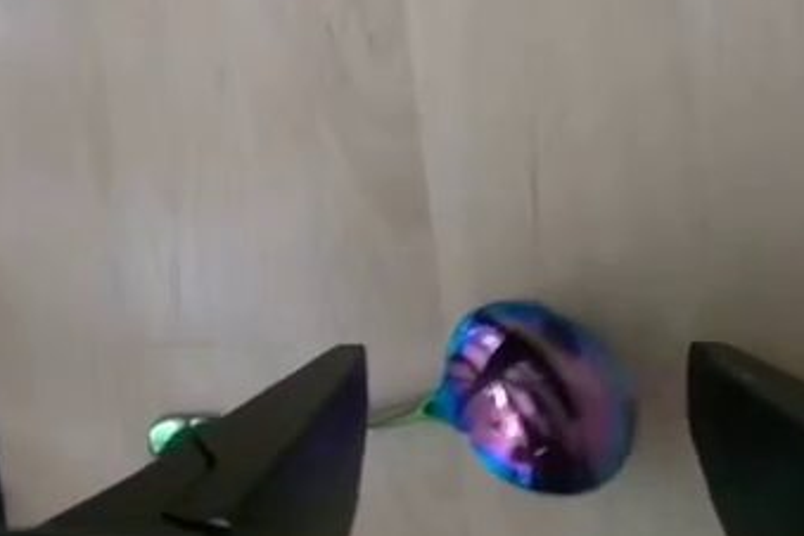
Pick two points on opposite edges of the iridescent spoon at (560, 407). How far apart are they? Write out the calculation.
Real size ~ 3.0 cm
Endpoints: (447, 363), (632, 436)
Apparent size = sqrt((632 - 447)**2 + (436 - 363)**2) = 199 px
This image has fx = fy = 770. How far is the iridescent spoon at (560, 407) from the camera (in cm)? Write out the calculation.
Distance = focal length * real size / apparent size = 770 * 3.0 / 199 = 11.6 cm
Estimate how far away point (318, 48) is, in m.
0.140
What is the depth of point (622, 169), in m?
0.110
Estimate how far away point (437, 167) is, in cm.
12.9
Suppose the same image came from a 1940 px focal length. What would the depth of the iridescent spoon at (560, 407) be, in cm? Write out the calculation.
Distance = focal length * real size / apparent size = 1940 * 3.0 / 199 = 29.2 cm
